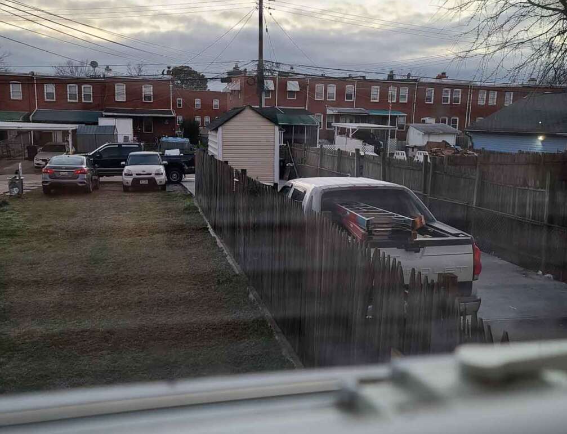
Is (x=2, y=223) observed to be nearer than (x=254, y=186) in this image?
No

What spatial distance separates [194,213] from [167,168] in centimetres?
958

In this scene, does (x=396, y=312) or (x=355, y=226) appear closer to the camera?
(x=396, y=312)

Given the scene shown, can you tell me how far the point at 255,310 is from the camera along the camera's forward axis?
23.3 ft

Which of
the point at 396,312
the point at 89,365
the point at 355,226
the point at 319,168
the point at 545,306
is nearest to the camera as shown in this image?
the point at 396,312

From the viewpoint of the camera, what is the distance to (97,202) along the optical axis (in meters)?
17.5

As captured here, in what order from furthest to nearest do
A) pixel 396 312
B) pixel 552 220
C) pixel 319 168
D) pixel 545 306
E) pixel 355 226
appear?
pixel 319 168
pixel 552 220
pixel 545 306
pixel 355 226
pixel 396 312

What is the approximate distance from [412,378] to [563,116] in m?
24.2

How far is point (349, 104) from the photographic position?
151 ft

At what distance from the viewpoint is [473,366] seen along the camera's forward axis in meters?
0.75

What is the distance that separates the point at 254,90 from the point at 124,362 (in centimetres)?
3845

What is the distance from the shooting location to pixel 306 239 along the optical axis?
18.5 feet

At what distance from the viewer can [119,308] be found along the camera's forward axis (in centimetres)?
700

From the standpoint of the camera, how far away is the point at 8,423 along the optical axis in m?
0.80

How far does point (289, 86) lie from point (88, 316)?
3871 centimetres

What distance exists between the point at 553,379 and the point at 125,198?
1876cm

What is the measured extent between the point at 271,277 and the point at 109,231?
671 cm

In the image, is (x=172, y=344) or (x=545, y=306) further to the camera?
(x=545, y=306)

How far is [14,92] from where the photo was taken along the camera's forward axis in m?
41.5

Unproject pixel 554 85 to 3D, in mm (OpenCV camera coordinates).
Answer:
(5338, -2597, 11335)

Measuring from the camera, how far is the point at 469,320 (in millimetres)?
3052

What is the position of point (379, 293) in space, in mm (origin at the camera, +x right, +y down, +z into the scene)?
(658, 526, 3958)

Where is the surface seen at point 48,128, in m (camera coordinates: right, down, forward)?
(-14.33, -5.38, 35.02)
